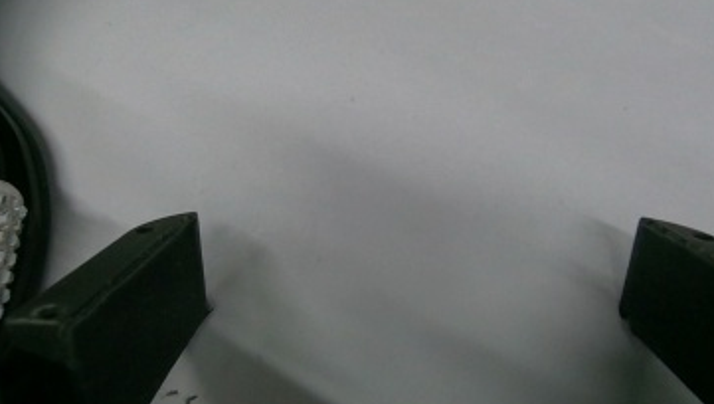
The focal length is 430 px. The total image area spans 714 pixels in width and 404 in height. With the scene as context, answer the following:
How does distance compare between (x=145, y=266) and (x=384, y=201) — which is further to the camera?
(x=384, y=201)

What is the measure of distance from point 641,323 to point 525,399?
0.100 feet

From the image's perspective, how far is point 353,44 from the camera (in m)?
0.134

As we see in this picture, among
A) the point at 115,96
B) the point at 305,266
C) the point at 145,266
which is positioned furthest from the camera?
the point at 115,96

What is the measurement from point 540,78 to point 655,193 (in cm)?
4.6

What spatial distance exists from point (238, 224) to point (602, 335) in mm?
93

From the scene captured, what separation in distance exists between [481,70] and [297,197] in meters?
0.068

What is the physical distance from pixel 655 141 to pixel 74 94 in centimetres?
17.0

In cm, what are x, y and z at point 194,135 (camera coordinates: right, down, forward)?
(-4.5, -1.9, 12.1)

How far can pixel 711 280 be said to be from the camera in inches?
2.59

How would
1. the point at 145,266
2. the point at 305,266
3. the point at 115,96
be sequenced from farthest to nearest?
1. the point at 115,96
2. the point at 305,266
3. the point at 145,266

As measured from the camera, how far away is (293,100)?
4.95 inches

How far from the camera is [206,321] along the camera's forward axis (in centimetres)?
10.2

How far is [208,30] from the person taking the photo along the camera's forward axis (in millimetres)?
138

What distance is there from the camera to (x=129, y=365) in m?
0.062

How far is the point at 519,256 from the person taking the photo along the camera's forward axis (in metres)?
0.107

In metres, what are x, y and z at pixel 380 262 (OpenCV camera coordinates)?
(0.006, 0.015, 0.107)

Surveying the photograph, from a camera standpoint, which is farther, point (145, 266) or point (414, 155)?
point (414, 155)

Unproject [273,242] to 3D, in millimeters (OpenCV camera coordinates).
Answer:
(-21, 10, 109)

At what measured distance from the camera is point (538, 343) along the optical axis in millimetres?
100

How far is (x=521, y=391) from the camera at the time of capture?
9.6 cm

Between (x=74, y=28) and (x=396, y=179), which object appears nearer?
(x=396, y=179)

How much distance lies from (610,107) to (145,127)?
0.135 metres
